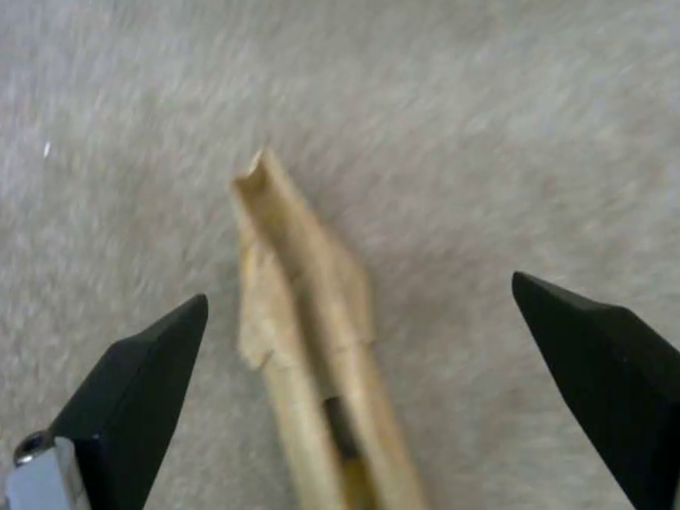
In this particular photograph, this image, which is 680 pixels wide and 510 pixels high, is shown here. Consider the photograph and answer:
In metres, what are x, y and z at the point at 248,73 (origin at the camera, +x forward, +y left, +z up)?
(0.275, 0.066, 0.098)

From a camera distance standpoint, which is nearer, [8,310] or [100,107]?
[8,310]

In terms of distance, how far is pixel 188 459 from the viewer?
20.6cm

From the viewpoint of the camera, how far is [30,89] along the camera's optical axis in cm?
25.1

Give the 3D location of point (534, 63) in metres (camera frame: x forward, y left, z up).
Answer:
(0.313, -0.158, 0.116)

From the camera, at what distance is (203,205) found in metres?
0.245

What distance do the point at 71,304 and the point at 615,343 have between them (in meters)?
0.256

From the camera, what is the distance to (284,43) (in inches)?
11.28

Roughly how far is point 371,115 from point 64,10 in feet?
0.752

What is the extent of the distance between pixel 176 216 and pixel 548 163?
0.265 meters

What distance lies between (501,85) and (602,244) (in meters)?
0.115

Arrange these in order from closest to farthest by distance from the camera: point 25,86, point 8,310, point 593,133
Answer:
1. point 8,310
2. point 25,86
3. point 593,133

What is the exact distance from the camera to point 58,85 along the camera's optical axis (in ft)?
0.834

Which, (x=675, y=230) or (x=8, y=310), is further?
(x=675, y=230)

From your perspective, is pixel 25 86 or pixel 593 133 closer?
pixel 25 86

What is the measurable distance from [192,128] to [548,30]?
0.964ft

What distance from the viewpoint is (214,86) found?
0.269 meters

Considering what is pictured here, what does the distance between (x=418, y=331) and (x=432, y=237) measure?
50mm

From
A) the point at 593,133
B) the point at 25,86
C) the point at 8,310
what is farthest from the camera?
the point at 593,133

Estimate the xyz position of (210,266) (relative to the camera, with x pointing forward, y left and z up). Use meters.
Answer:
(0.236, 0.080, -0.006)

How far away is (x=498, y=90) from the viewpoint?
30.0cm

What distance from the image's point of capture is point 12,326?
21.2 cm

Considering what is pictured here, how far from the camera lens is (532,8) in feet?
1.078
